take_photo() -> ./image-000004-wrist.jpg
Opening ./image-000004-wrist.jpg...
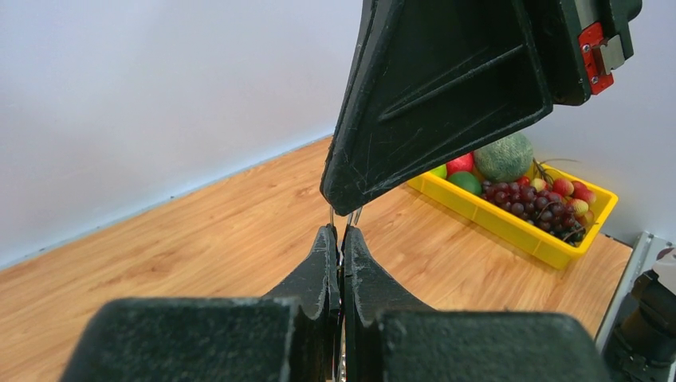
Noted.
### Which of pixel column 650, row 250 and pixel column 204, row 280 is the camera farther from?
pixel column 650, row 250

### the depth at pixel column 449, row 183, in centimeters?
69.0 centimeters

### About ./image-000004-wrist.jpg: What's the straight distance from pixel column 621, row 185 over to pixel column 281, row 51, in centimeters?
76.7 centimeters

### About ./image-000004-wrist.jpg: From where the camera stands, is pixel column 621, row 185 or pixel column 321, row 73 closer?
pixel column 621, row 185

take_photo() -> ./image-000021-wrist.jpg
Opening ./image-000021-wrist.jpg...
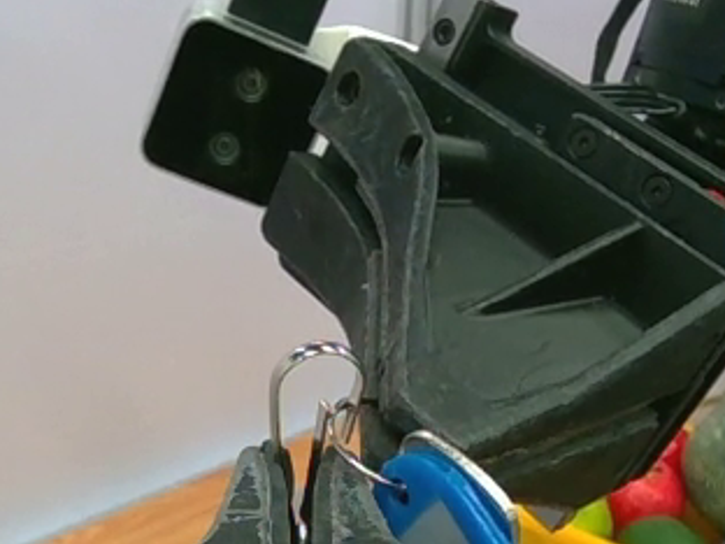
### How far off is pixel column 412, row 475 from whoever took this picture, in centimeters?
12.2 centimeters

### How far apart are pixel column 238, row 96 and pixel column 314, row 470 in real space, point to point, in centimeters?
14.6 centimeters

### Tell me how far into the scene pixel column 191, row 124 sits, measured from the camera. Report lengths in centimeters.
25.7 centimeters

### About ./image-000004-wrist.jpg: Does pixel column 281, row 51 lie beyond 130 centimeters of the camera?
no

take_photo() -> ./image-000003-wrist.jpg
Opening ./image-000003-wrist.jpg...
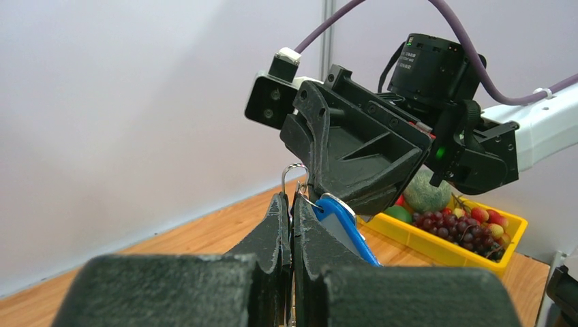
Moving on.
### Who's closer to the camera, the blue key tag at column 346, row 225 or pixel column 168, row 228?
the blue key tag at column 346, row 225

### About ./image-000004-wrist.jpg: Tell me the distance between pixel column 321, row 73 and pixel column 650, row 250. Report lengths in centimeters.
79.4 centimeters

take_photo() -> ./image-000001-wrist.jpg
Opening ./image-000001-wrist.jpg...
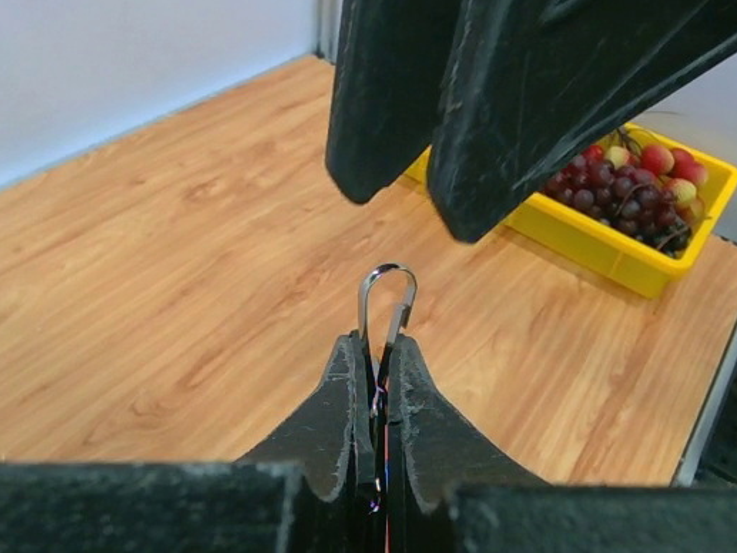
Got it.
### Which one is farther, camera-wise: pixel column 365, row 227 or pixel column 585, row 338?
pixel column 365, row 227

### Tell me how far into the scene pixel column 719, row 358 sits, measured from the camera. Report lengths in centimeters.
58.7 centimeters

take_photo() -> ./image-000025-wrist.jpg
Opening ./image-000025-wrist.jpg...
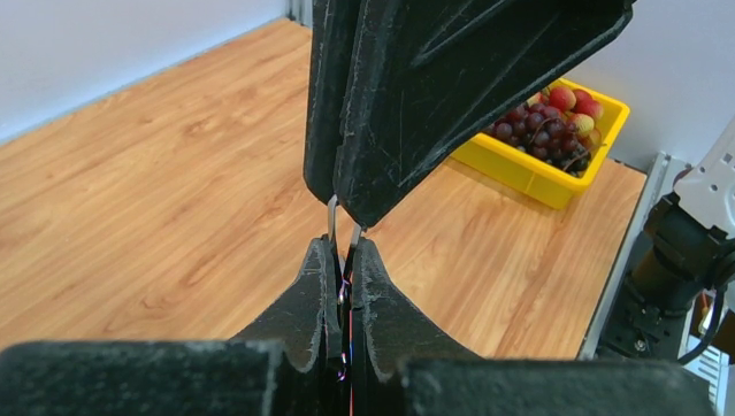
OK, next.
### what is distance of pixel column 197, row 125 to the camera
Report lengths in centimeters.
69.4 centimeters

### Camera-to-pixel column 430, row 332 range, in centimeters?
8.2 centimeters

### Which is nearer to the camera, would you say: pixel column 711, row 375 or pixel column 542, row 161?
pixel column 711, row 375

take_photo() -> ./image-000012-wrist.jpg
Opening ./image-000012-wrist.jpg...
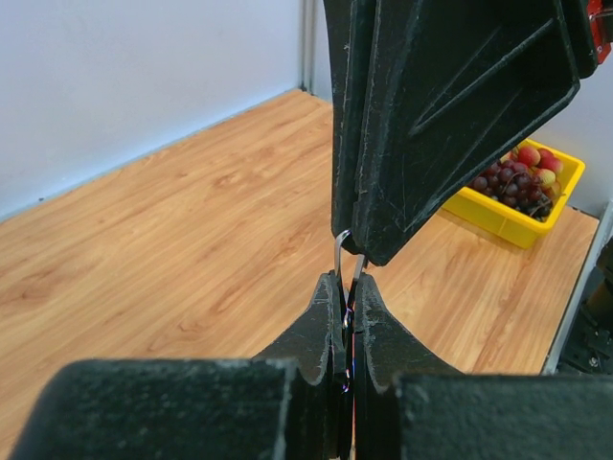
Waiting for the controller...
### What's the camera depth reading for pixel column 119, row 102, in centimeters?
71.5 centimeters

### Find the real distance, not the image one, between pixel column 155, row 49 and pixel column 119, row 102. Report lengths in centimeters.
10.8 centimeters

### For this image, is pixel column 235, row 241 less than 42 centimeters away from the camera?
no

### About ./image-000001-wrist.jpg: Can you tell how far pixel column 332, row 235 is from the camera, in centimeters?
66.9 centimeters

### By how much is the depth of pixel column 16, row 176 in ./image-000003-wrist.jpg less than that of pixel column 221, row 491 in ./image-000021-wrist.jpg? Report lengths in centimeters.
37.3 centimeters

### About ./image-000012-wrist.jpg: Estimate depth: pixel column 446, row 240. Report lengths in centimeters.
62.8 centimeters

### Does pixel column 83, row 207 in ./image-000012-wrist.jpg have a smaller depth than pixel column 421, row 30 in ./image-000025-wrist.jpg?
no

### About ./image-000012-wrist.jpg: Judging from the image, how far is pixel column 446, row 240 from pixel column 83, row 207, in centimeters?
55.6 centimeters

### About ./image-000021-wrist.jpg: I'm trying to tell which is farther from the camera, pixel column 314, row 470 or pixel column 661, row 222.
pixel column 661, row 222

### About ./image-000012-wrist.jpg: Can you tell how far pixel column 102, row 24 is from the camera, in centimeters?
64.3 centimeters

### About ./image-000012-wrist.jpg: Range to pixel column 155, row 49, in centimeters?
72.2 centimeters

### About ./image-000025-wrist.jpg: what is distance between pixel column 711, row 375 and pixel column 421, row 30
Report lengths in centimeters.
56.4 centimeters

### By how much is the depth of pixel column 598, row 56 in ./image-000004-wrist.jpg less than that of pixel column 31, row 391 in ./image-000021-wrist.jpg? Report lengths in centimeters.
70.4 centimeters

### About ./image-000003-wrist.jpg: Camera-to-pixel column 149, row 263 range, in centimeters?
3.5 centimeters

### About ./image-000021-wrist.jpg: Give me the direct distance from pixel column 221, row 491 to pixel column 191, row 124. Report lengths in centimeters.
69.2 centimeters

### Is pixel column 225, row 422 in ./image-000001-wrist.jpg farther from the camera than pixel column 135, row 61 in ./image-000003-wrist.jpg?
no

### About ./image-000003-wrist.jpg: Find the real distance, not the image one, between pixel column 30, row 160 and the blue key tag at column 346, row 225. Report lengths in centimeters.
65.7 centimeters

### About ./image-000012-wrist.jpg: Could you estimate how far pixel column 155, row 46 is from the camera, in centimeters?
71.8 centimeters

